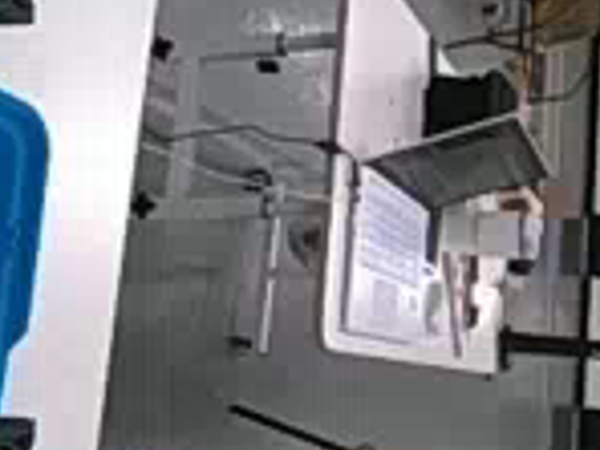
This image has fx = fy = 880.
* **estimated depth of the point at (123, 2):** 0.7m
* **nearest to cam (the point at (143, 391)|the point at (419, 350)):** the point at (419, 350)
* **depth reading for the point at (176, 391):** 2.2m
